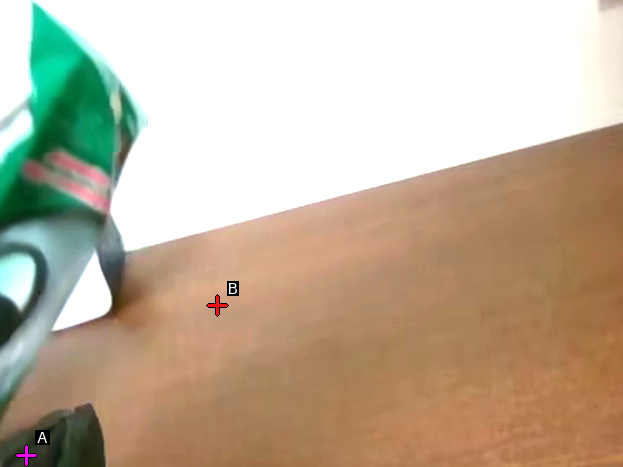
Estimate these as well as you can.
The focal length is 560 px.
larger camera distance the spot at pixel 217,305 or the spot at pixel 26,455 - The spot at pixel 217,305.
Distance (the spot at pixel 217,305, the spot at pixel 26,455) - 424 millimeters.
